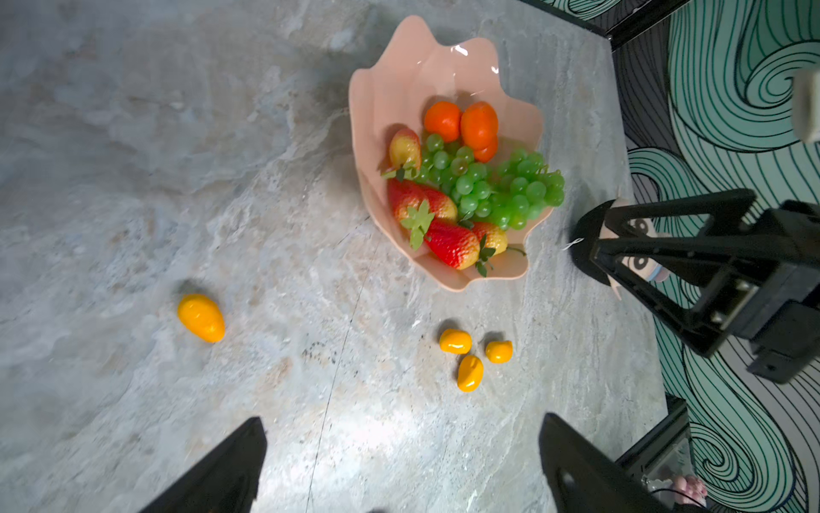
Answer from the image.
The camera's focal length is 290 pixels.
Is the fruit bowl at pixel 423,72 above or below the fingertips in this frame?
Above.
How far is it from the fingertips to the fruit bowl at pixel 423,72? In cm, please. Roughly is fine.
Approximately 31 centimeters.
